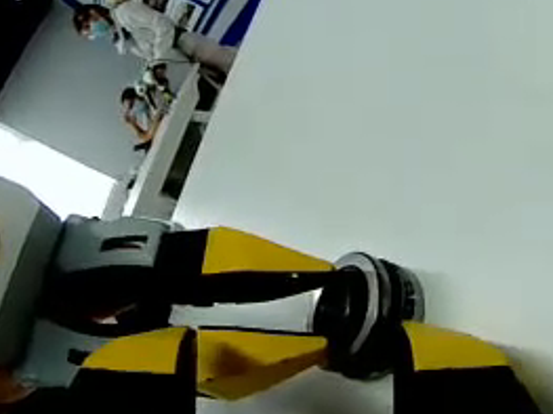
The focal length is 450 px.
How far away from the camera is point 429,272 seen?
13.7 centimetres

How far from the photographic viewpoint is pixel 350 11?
0.991 ft

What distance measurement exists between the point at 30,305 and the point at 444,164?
0.176m

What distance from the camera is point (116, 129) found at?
3955 millimetres

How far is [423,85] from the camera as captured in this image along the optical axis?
0.178m

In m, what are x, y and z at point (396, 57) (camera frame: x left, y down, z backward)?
(-0.061, -0.074, -0.210)

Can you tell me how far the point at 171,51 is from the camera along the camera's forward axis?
6.983 ft

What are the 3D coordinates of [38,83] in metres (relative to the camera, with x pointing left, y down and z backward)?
(2.330, -1.104, -3.757)

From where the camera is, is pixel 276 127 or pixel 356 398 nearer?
pixel 356 398

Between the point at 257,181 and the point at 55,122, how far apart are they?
4088 mm

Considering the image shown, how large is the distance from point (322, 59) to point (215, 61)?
1975 mm

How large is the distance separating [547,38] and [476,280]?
79 millimetres

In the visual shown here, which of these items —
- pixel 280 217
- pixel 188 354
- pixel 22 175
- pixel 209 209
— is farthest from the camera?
pixel 22 175

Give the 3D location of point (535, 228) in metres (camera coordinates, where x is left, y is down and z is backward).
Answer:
(-0.067, 0.008, -0.103)

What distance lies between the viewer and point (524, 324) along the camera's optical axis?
9.6cm

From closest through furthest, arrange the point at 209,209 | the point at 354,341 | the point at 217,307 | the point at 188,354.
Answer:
1. the point at 188,354
2. the point at 354,341
3. the point at 217,307
4. the point at 209,209

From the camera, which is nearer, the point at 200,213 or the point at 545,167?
the point at 545,167

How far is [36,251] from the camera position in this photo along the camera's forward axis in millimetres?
169

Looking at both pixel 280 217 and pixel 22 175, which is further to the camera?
pixel 22 175

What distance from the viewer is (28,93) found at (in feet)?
12.221

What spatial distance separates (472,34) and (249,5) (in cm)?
338.0

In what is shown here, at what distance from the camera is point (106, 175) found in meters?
3.917

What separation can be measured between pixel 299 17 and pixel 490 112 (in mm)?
361
